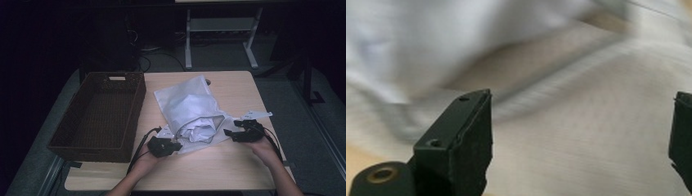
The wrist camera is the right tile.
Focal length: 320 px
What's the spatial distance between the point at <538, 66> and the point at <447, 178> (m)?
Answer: 0.119 m.
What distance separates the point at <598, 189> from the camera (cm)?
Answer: 14.5 cm.
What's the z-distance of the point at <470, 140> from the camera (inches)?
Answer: 3.0 in.
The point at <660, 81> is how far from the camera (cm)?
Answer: 16.7 cm.
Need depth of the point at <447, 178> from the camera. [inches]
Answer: 2.6 in.
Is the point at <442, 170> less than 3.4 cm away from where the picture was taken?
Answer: No.
